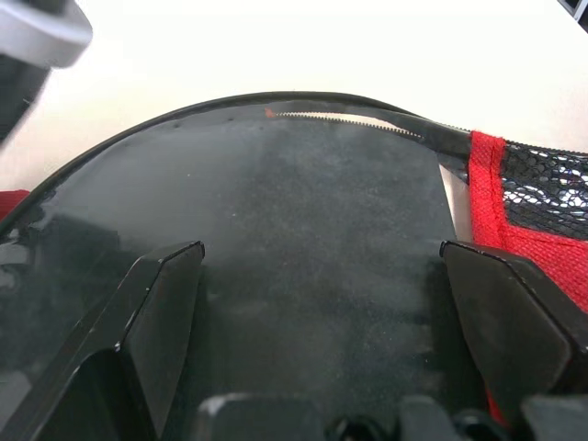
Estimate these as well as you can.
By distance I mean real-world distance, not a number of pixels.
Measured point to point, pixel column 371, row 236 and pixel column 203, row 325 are 0.054 m apart.
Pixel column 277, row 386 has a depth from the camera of 0.085 m.
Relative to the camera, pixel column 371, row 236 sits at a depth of 0.109 m.
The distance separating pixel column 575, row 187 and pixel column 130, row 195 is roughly 0.145 m.
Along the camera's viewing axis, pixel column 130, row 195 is 0.120 m out.
